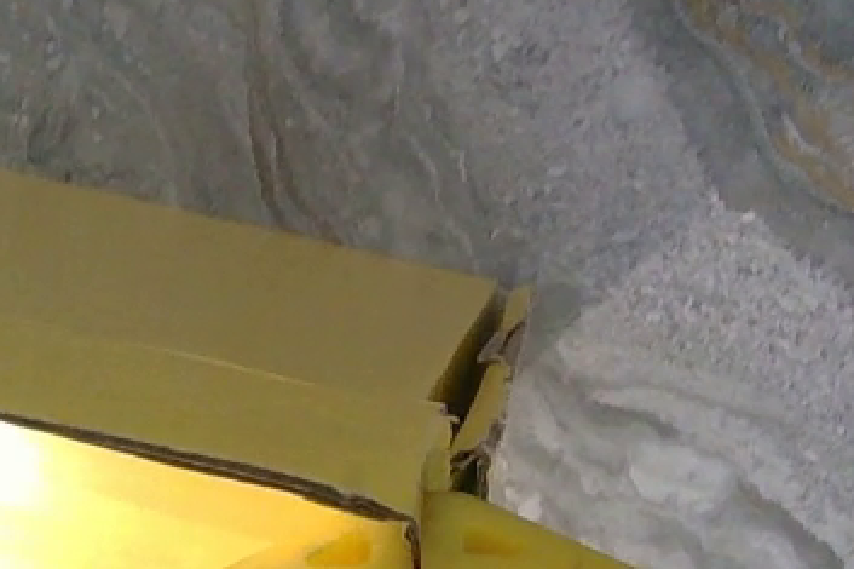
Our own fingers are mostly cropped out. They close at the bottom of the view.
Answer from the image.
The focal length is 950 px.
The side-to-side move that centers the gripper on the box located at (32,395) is 1.6 in left.
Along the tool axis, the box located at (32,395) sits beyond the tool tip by 0.5 in.
